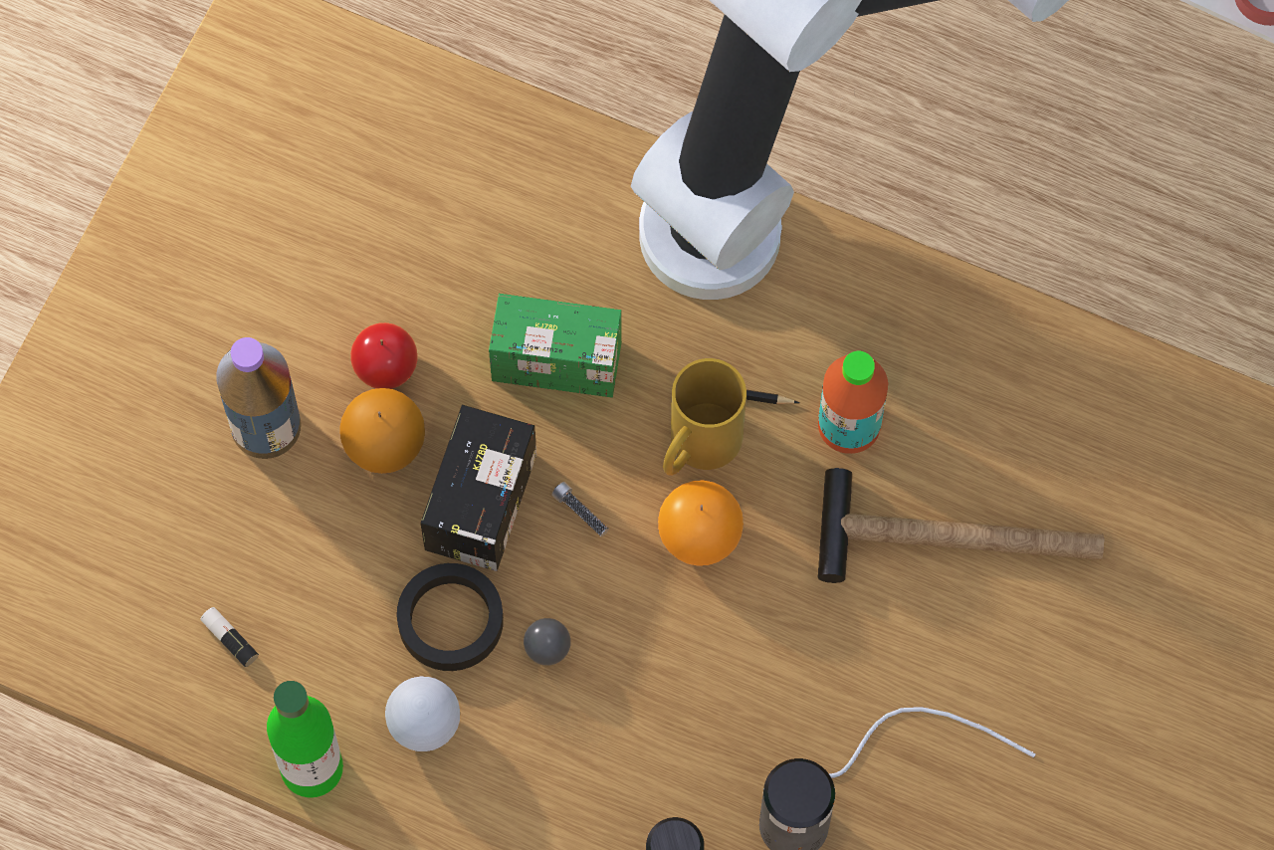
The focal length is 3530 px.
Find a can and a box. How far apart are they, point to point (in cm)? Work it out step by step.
Can: pixel (796, 805), depth ~ 323.3 cm
Box: pixel (479, 488), depth ~ 338.9 cm
Gap across the image ~ 41.4 cm
Depth gap = 338.9 - 323.3 = 15.6 cm
Total distance = sqrt(gap across the image**2 + depth gap**2) = sqrt(41.4**2 + 15.6**2) = 44.2 cm
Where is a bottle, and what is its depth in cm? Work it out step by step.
Pixel: (852, 403)
Edge pixels: (822, 397), (883, 407)
Apparent span = sqrt((883 - 822)**2 + (407 - 397)**2) = 62 px
True span ~ 6.0 cm
Depth = focal length * true span / apparent span = 3530 * 6.0 / 62 = 341.6 cm
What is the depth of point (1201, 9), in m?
4.729
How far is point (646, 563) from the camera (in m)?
3.447
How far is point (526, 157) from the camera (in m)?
3.606
